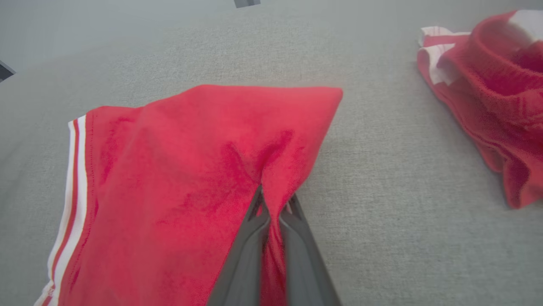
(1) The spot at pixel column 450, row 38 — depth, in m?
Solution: Around 0.177 m
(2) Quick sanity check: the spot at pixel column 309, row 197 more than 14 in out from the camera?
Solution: Nope
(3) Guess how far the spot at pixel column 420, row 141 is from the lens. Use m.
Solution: Around 0.152 m
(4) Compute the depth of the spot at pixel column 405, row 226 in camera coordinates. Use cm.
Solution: Around 12.9 cm
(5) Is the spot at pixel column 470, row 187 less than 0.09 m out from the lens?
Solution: Nope
